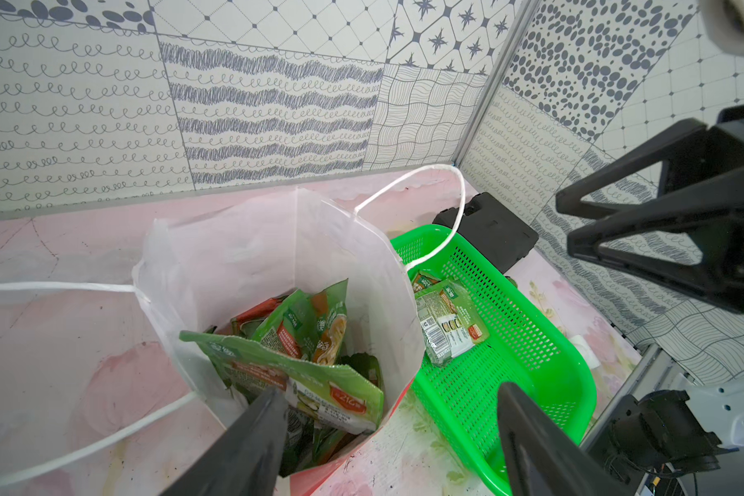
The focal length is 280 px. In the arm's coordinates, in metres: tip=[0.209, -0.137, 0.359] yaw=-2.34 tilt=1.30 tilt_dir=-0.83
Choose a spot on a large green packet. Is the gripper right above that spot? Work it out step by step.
Large green packet: at (332, 398)
Where the gripper would land: below the image
Offset right in the image ≈ -0.016 m
Offset up in the image ≈ 0.033 m
Image right, in the arm's axes = (cos(yaw), sin(yaw)) = (cos(-2.34), sin(-2.34)) = (-0.696, -0.718)
Image up, in the arm's axes = (-sin(yaw), cos(yaw)) = (0.718, -0.696)
Move = offset right · image right + offset up · image up = -0.016 · (-0.696, -0.718) + 0.033 · (0.718, -0.696) = (0.035, -0.011) m
New position = tip + move = (0.209, -0.137) + (0.035, -0.011) = (0.244, -0.148) m
Length of the move = √(0.035² + (-0.011)²) = 0.037 m
Lined up (within 0.02 m)? 0.037 ≥ 0.02, so no
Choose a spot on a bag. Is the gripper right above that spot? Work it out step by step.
Bag: at (219, 261)
Where the gripper would land: below the image
Offset right in the image ≈ -0.147 m
Offset up in the image ≈ 0.159 m
Image right, in the arm's axes = (cos(yaw), sin(yaw)) = (cos(-2.34), sin(-2.34)) = (-0.696, -0.718)
Image up, in the arm's axes = (-sin(yaw), cos(yaw)) = (0.718, -0.696)
Move = offset right · image right + offset up · image up = -0.147 · (-0.696, -0.718) + 0.159 · (0.718, -0.696) = (0.216, -0.005) m
New position = tip + move = (0.209, -0.137) + (0.216, -0.005) = (0.425, -0.142) m
Length of the move = √(0.216² + (-0.005)²) = 0.216 m
Lined up (within 0.02 m)? 0.216 ≥ 0.02, so no
